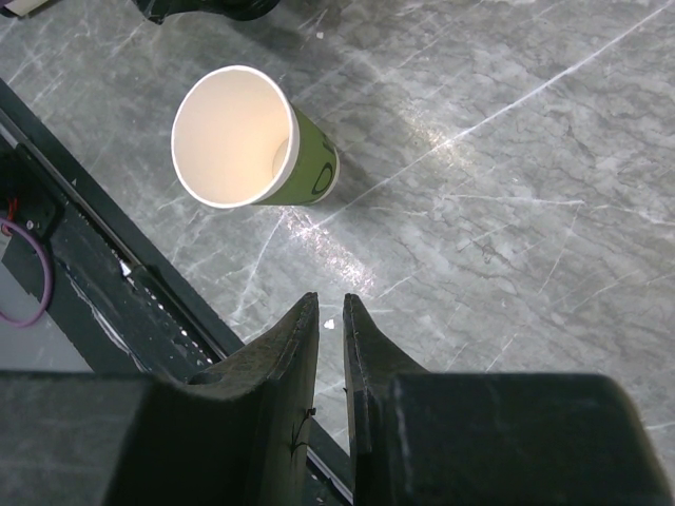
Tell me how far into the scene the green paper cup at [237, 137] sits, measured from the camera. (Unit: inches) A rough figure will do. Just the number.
12
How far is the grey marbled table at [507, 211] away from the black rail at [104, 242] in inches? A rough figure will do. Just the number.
16
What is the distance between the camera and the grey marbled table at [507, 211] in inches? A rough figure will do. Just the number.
12
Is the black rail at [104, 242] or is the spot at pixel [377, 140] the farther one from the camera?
black rail at [104, 242]
